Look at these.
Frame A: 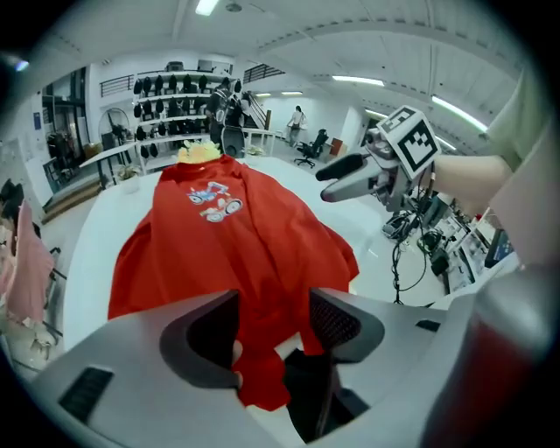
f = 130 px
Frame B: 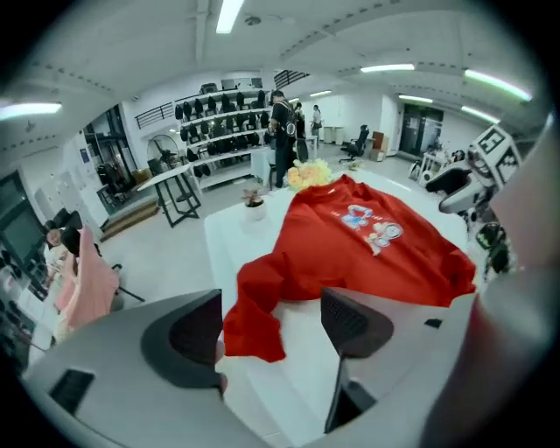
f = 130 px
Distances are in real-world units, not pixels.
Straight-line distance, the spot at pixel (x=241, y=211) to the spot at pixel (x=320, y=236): 0.242 meters.
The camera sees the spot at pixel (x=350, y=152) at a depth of 3.009 meters.
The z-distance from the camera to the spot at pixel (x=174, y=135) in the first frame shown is 1.869 meters.
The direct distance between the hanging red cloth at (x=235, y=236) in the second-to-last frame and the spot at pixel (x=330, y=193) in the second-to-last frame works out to 0.163 meters.
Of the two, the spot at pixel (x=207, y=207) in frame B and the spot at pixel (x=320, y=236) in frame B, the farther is the spot at pixel (x=207, y=207) in frame B.
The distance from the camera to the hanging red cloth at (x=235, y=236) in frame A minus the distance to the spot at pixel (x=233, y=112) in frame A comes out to -1.061 meters.
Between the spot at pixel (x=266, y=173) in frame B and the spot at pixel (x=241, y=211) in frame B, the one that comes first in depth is the spot at pixel (x=241, y=211) in frame B.
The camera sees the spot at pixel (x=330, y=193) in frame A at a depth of 0.185 meters.
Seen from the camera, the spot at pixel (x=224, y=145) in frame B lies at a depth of 2.377 meters.
